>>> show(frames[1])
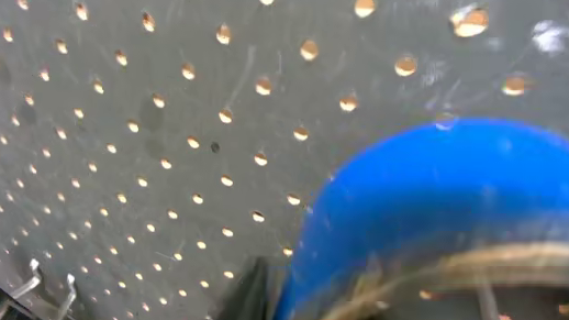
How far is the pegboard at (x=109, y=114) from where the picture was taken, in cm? 15 cm
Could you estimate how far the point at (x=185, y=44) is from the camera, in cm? 12 cm
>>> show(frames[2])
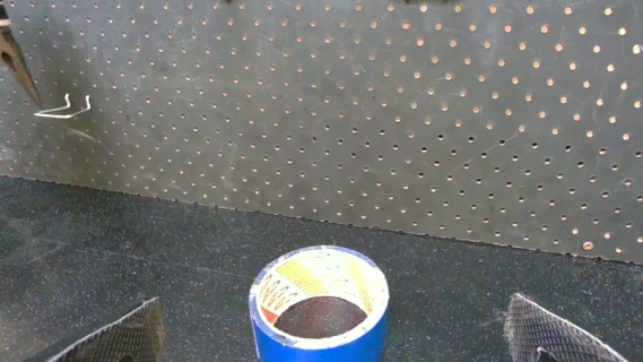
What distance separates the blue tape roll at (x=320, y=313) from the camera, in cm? 29 cm
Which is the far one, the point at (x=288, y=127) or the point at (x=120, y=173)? The point at (x=120, y=173)
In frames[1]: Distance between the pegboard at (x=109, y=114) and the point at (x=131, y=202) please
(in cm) 4 cm
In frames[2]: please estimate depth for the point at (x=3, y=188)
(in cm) 47 cm
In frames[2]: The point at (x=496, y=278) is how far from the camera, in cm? 31 cm
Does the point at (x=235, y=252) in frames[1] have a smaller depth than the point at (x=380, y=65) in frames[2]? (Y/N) Y
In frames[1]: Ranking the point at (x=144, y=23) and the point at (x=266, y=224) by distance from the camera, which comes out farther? The point at (x=266, y=224)
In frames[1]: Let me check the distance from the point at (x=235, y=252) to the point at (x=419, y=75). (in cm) 11 cm
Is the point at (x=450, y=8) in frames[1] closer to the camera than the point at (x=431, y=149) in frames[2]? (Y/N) Y
